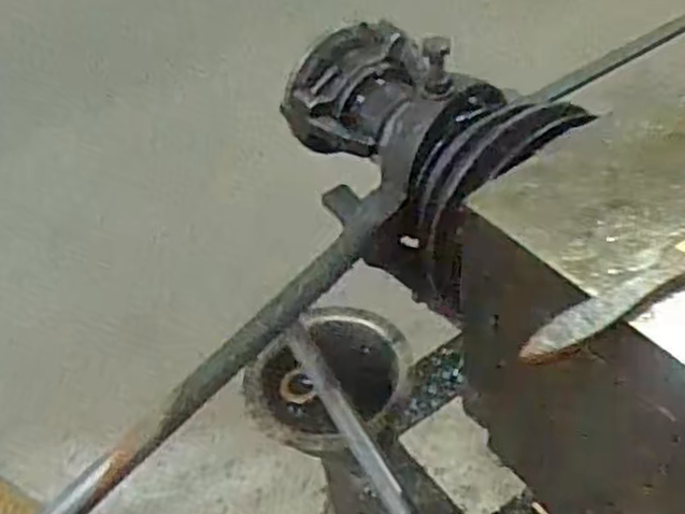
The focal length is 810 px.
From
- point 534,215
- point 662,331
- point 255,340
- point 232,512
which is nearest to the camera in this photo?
point 662,331

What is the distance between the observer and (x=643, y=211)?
1.274 ft

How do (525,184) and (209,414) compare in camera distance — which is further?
(209,414)

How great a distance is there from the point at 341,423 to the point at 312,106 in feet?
0.731

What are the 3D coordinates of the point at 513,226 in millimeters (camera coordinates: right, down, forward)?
(83, -15, 390)

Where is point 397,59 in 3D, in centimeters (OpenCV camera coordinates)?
(4.1, -14.6, 59.5)

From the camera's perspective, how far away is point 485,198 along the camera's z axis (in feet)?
1.323

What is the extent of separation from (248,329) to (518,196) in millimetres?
182

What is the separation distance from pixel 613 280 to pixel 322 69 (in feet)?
1.000

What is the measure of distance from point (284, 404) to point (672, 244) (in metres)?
0.393

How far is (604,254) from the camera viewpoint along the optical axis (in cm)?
36.7

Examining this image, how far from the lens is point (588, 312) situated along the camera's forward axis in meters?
0.343

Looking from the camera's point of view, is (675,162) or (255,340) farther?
(255,340)

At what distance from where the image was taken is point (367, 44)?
1.944 ft

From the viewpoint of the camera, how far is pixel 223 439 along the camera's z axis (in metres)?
1.524

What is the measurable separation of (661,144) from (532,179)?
0.071 meters

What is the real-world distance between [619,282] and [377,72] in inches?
11.71

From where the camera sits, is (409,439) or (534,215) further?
(409,439)

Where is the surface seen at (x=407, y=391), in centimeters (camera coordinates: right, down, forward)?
(5.2, 10.7, 64.1)

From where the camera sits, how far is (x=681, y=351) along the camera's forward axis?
1.072ft

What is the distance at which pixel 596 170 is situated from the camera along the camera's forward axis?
41.4 centimetres

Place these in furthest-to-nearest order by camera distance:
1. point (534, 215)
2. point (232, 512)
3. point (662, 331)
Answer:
point (232, 512) → point (534, 215) → point (662, 331)

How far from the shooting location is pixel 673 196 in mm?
391
